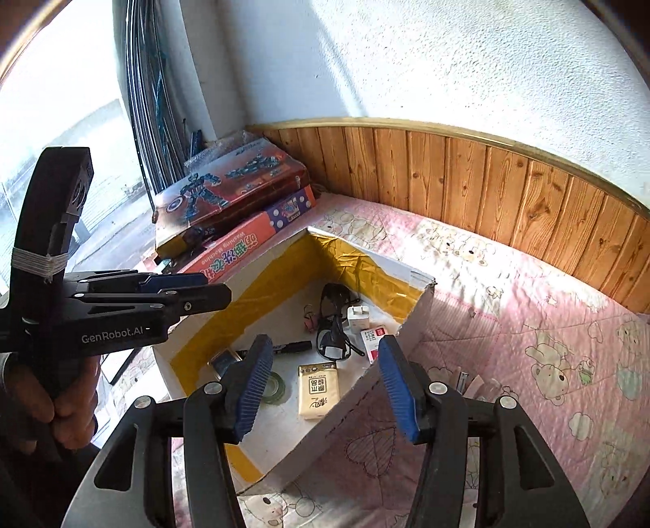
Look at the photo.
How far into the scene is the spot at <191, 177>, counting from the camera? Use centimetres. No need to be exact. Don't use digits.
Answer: Sixty-seven centimetres
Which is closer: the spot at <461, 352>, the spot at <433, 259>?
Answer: The spot at <461, 352>
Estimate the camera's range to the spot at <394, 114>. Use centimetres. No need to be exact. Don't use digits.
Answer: Forty centimetres
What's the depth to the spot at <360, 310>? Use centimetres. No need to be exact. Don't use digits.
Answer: Thirty-six centimetres
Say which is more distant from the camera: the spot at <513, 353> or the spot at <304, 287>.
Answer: The spot at <304, 287>
